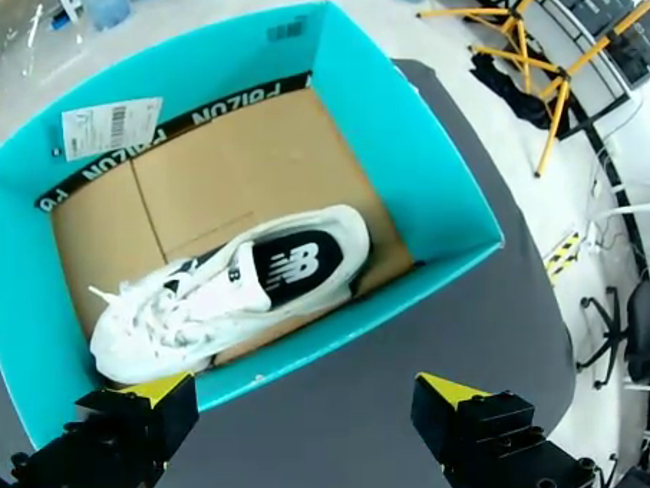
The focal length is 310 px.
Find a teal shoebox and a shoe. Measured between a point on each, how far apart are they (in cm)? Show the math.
Teal shoebox: pixel (309, 46), depth ≈ 27.4 cm
Shoe: pixel (233, 276), depth ≈ 21.1 cm
Gap across the image ≈ 26.1 cm
Depth gap = 27.4 - 21.1 = 6.3 cm
Straight-line distance = sqrt(gap across the image^2 + depth gap^2) = sqrt(26.1^2 + 6.3^2) = 26.8 cm
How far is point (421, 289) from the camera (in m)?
0.20
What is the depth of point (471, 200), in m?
0.21
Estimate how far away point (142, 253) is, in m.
0.31
